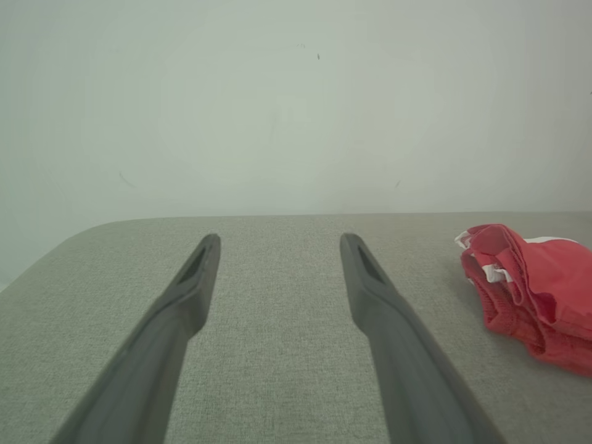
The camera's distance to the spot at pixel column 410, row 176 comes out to 0.672 m.
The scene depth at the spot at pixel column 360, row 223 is 0.461 m.
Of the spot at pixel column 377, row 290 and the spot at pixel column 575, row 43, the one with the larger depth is the spot at pixel column 575, row 43.
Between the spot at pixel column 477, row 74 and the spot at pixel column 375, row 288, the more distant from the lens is the spot at pixel column 477, row 74.
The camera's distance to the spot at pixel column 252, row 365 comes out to 0.230 m.
